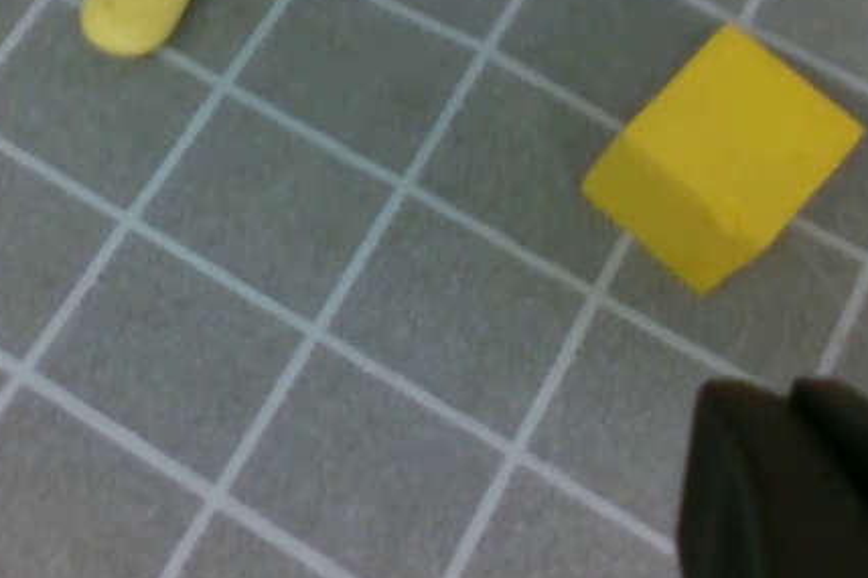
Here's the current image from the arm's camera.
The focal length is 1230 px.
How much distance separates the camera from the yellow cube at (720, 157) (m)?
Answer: 0.237
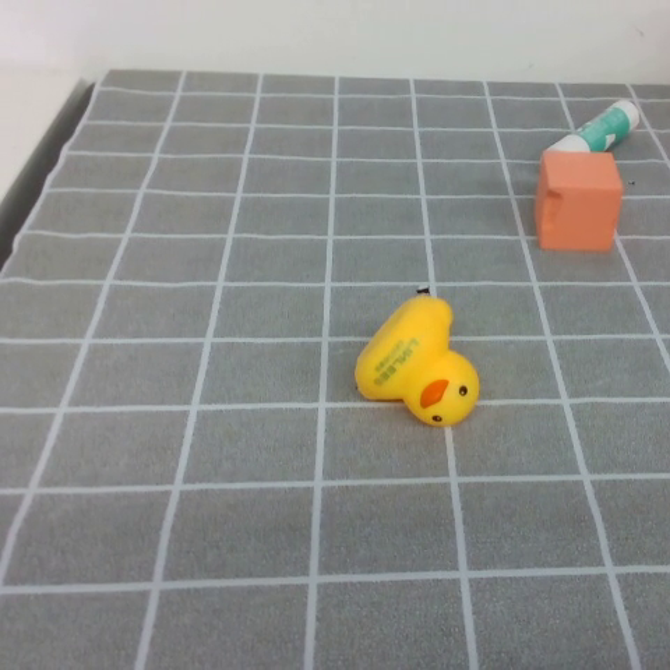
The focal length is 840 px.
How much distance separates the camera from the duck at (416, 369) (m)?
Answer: 0.330
